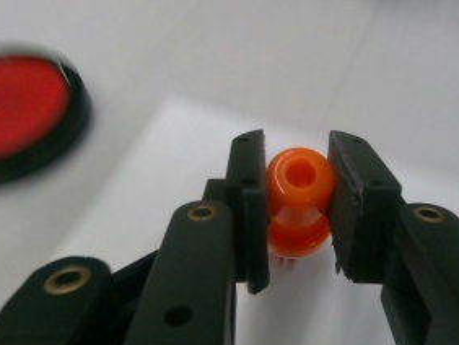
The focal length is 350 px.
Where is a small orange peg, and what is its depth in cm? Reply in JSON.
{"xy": [298, 170], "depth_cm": 10.4}
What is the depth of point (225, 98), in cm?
16.2
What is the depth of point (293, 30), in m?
0.189
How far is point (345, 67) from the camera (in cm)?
17.4
